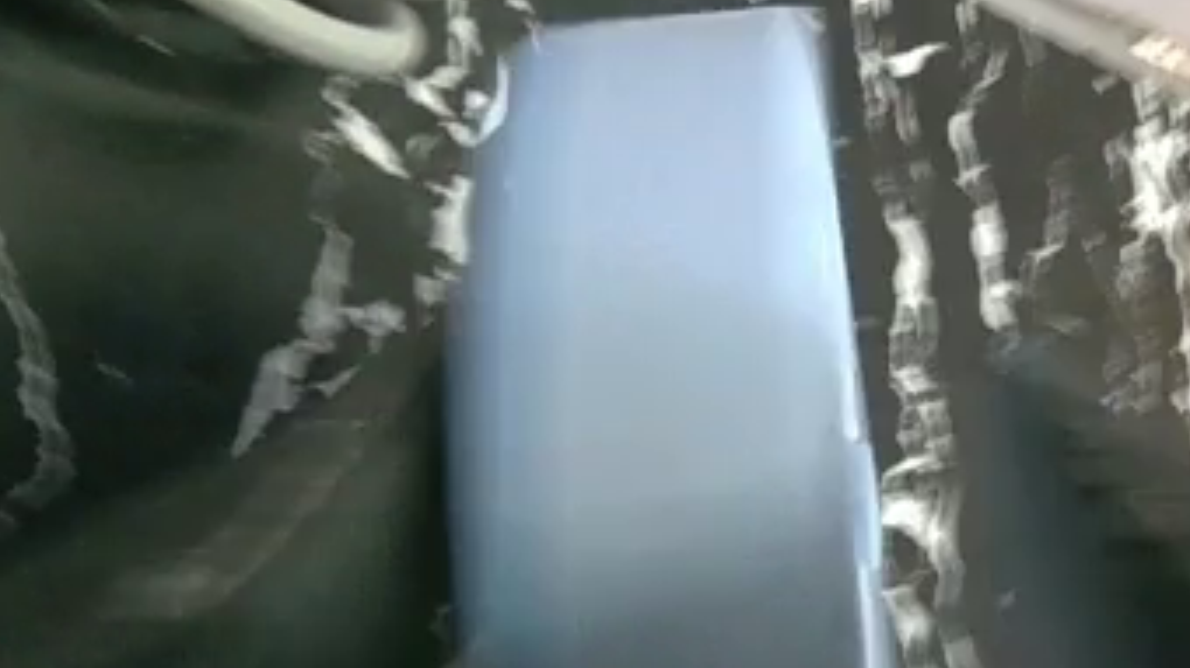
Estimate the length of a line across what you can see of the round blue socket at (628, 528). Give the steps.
True size ~ 3.3 cm
Edge pixels: (458, 547), (872, 502)
Size in the image = sqrt((872 - 458)**2 + (547 - 502)**2) = 416 px
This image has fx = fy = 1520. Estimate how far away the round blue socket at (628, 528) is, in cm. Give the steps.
Depth = focal length * true size / size in the image = 1520 * 3.3 / 416 = 12.1 cm
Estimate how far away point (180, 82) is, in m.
0.213
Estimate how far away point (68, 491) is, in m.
0.188
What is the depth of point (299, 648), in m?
0.097
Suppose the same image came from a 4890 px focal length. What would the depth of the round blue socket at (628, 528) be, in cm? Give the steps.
Depth = focal length * true size / size in the image = 4890 * 3.3 / 416 = 38.8 cm
